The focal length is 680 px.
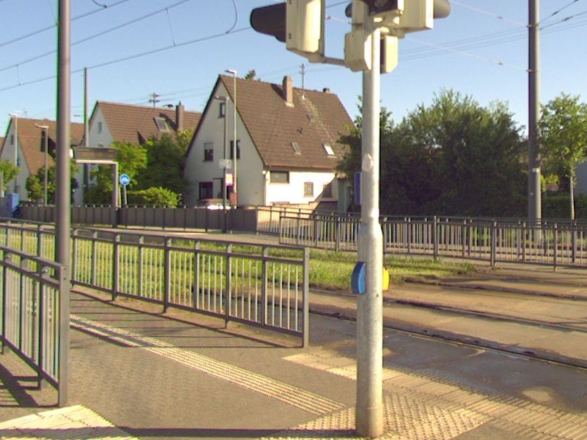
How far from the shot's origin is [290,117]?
50939mm

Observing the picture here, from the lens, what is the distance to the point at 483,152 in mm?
27041

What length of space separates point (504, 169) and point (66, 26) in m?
23.5

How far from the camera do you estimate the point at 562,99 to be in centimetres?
2054

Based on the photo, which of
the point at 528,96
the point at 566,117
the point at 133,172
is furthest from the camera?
the point at 133,172

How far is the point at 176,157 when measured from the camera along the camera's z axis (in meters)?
49.5

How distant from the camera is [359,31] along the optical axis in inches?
160

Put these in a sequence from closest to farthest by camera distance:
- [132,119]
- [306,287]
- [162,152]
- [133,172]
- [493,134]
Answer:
[306,287]
[493,134]
[133,172]
[162,152]
[132,119]

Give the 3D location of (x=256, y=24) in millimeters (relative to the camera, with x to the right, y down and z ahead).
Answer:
(-218, -1167, 4214)

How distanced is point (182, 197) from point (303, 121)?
1262cm

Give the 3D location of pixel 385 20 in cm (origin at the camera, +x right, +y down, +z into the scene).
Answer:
(56, -118, 405)

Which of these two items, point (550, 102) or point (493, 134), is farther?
point (493, 134)

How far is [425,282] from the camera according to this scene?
454 inches

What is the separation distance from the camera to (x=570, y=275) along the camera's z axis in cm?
1229

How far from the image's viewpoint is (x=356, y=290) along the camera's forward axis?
35.3 feet

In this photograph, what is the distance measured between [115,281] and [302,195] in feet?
126

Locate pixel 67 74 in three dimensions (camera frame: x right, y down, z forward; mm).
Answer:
(-1790, -1146, 5797)

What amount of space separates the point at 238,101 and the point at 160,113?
19.9m

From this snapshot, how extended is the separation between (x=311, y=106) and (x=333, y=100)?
10.8 ft

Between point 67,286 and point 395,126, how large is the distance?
75.4 feet

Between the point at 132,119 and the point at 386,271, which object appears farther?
the point at 132,119

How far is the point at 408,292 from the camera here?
10.6m
